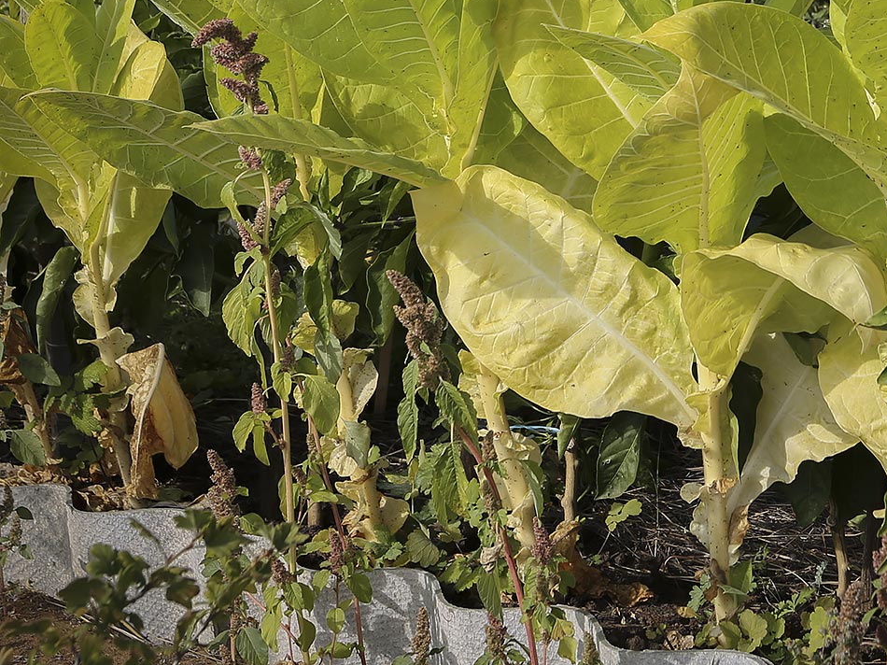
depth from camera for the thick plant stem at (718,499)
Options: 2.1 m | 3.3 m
2.1 m
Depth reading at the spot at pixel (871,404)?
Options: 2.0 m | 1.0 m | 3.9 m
2.0 m
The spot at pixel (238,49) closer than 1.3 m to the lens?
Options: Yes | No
No
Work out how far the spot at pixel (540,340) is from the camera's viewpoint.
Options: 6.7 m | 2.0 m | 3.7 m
2.0 m
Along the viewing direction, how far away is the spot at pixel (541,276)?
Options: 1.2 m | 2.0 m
2.0 m
